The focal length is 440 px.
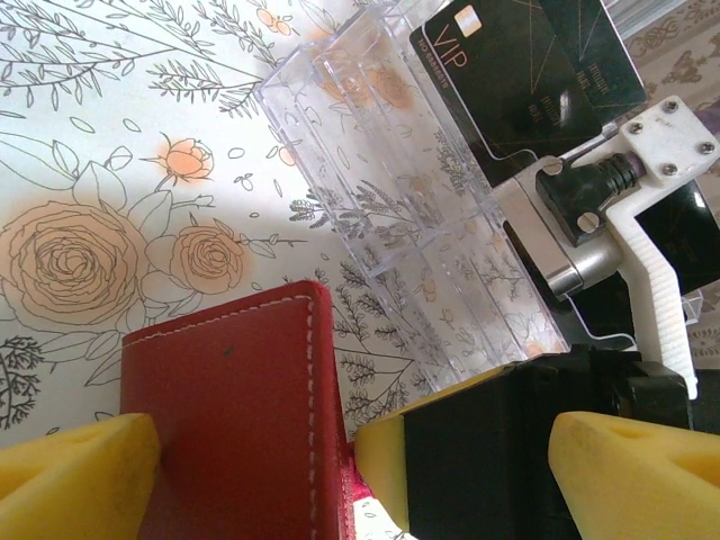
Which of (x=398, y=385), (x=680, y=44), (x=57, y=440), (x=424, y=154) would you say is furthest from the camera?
(x=680, y=44)

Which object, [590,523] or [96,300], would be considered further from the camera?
[96,300]

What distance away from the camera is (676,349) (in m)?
0.111

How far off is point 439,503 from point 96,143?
0.158 meters

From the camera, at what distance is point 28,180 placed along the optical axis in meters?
0.128

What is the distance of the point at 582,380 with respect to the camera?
0.377 feet

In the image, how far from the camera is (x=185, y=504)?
90 mm

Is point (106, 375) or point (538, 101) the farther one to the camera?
point (538, 101)

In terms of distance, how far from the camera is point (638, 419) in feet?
0.293

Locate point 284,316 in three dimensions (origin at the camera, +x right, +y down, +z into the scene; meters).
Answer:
(-0.016, 0.009, 0.089)

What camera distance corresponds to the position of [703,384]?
0.389 ft

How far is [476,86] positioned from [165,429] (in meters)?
0.183

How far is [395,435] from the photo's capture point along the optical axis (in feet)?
0.447

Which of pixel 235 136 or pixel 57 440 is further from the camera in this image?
pixel 235 136

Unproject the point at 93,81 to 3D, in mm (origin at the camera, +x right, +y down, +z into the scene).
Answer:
(-93, -65, 150)

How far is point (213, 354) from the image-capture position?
0.096 m

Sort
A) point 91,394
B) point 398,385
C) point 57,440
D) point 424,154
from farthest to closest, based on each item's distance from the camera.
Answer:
point 424,154, point 398,385, point 91,394, point 57,440

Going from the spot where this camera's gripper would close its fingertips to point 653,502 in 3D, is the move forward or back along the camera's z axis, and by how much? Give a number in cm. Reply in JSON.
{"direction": "back", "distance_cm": 2.3}

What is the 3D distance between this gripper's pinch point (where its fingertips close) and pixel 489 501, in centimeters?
5.0

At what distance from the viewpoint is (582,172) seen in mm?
122

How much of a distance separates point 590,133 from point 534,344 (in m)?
0.147

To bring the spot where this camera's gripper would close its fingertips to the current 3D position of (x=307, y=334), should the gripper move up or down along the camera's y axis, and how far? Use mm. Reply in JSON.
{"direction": "up", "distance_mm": 22}

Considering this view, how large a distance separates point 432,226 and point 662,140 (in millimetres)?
144

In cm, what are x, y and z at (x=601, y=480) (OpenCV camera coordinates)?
(4.6, 4.0, 8.3)

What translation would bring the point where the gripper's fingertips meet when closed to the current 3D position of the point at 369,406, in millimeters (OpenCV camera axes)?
(1, 23, 92)

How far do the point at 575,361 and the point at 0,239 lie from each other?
0.162 meters

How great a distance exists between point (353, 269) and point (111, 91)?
117mm
